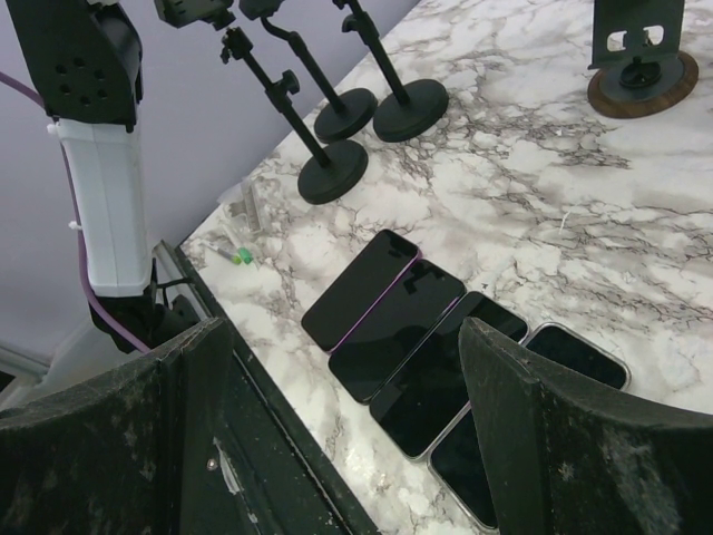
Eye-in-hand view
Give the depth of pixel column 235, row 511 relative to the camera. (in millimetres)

Somewhere near 403 mm.

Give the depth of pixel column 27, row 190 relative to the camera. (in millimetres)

Somewhere near 654 mm.

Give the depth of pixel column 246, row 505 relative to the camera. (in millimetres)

Somewhere near 401 mm.

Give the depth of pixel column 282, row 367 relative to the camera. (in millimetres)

Somewhere near 476 mm.

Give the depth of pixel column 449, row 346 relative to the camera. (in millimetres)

Somewhere near 379 mm.

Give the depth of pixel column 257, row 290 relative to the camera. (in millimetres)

Somewhere near 574 mm.

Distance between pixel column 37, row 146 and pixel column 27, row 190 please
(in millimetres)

I'd say 69 mm.

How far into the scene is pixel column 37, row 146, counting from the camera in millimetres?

That's 638 mm.

